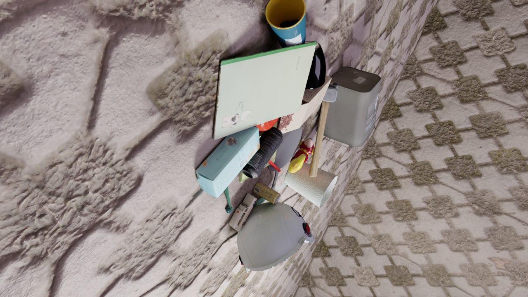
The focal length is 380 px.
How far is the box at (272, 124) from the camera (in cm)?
103.7
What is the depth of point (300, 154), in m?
1.29
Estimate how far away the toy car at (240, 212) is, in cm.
111.8
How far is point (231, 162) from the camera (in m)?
0.82
